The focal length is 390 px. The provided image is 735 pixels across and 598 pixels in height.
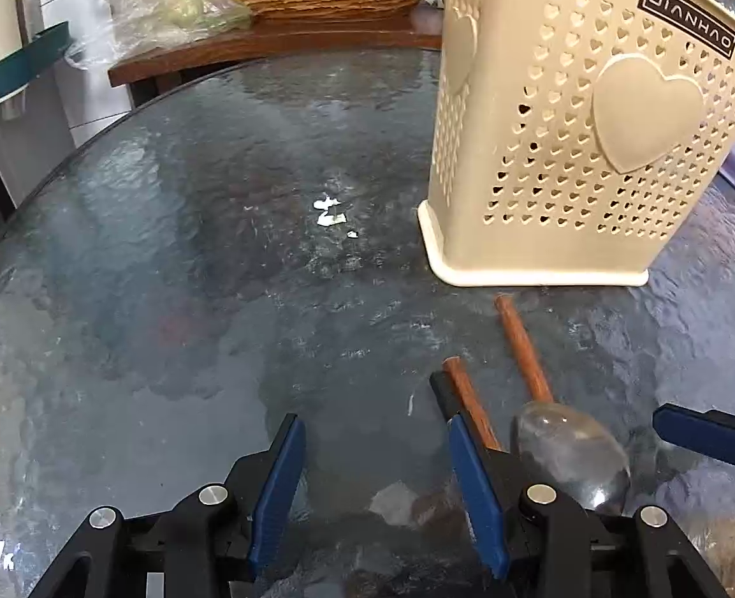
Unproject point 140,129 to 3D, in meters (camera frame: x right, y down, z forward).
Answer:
(-0.209, -0.158, 0.292)

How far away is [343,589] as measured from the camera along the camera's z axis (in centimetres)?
9.9

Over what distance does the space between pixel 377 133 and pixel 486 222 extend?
0.528ft

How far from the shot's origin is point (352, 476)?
124 mm

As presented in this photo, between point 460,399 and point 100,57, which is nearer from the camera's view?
point 460,399

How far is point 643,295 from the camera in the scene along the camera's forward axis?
18.3cm

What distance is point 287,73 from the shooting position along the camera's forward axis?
37.2cm

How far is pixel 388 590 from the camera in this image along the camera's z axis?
9.9cm

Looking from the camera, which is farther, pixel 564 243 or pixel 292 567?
pixel 564 243

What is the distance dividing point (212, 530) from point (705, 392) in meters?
0.224

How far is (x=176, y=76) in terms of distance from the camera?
0.543 m

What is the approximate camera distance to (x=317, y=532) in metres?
0.111

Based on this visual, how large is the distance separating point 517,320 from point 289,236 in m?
0.119

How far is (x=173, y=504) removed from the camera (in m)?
0.112

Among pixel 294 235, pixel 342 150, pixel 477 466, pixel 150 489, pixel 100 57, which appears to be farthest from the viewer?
pixel 100 57

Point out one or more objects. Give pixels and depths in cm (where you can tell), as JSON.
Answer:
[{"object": "cream perforated utensil holder", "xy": [589, 145], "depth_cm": 11.9}, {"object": "black chopstick", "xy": [440, 390], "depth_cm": 14.3}, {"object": "round glass table", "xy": [189, 304]}, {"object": "wooden side table", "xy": [266, 43], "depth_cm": 51.3}, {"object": "clear-handled metal spoon", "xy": [571, 457]}]

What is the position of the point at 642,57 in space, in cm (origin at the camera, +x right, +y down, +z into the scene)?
(8.9, -8.1, 8.6)

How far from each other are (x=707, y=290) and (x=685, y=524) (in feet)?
0.546
